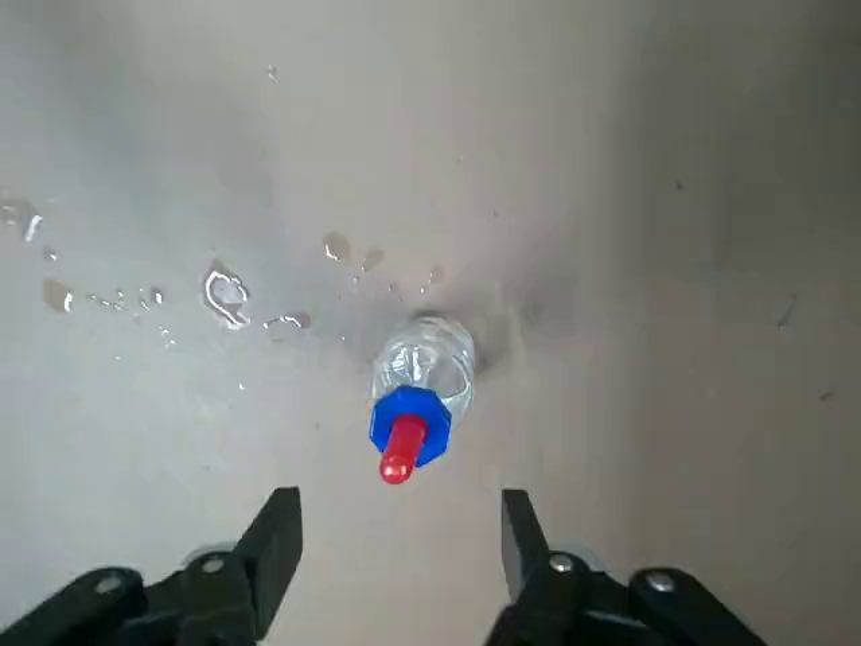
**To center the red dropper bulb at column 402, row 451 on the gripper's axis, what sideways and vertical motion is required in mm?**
3 millimeters to the left and 0 millimeters up.

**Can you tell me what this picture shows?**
A small clear bottle with a blue collar and a red tip stands on a plain grayish surface dotted with liquid drops, with two black gripper fingers at the bottom edge.

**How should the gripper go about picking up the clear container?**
Gently, keeping it upright.

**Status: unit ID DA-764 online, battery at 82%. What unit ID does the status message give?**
The unit ID is DA-764.

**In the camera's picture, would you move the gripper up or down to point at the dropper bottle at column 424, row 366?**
Up.

